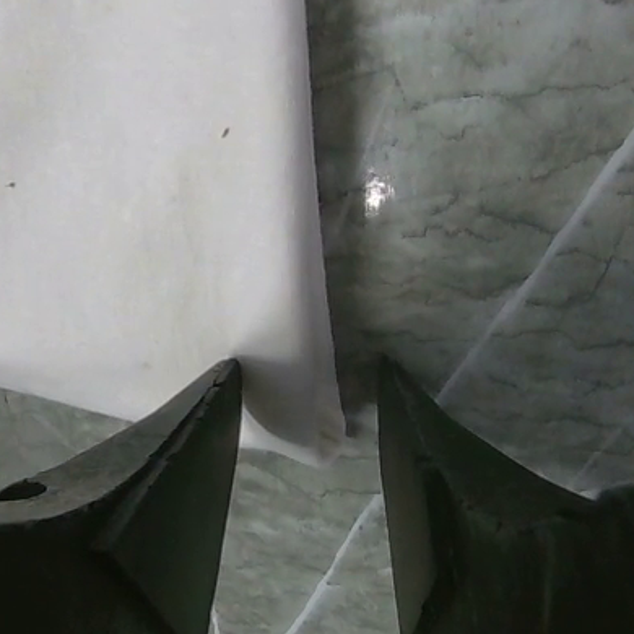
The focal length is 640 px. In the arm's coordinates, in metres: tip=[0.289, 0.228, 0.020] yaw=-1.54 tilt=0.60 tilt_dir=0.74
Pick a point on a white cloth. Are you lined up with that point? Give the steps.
White cloth: at (59, 189)
Spot straight below the gripper: (307, 378)
Gap right in the image ≈ -0.060 m
Gap up in the image ≈ 0.041 m
Image right, in the arm's axes = (cos(yaw), sin(yaw)) = (cos(-1.54), sin(-1.54)) = (0.031, -1.000)
Image up, in the arm's axes = (-sin(yaw), cos(yaw)) = (1.000, 0.031)
Move = gap right × image right + gap up × image up = -0.060 × (0.031, -1.000) + 0.041 × (1.000, 0.031) = (0.039, 0.061) m
New position = tip + move = (0.289, 0.228) + (0.039, 0.061) = (0.328, 0.289) m
Length of the move = √(0.039² + 0.061²) = 0.072 m
Lined up (within 0.02 m)? 0.072 ≥ 0.02, so no
